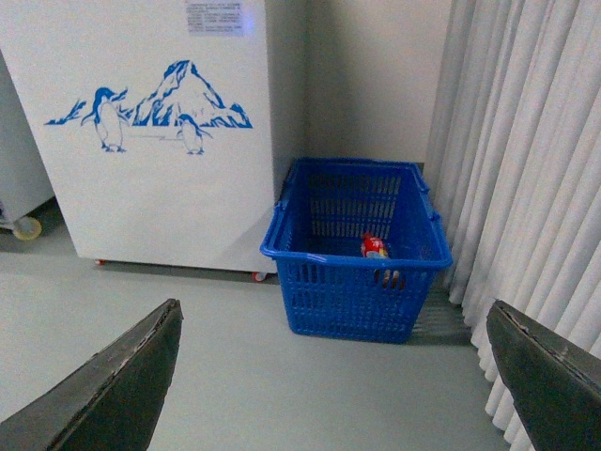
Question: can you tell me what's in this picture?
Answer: a blue plastic crate with a small red item inside sits on a grey floor, next to a big white panel with blue penguins and mountains drawn on it and a pale curtain, with dark gripper fingers at the bottom corners.

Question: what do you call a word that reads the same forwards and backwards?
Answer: it's called a palindrome.

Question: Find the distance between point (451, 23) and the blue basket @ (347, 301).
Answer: Approximately 70.2 centimetres

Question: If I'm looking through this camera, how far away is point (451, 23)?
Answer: Approximately 88.7 centimetres

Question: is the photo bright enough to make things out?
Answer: yes, it's evenly lit

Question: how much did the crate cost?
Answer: can't tell from a photo

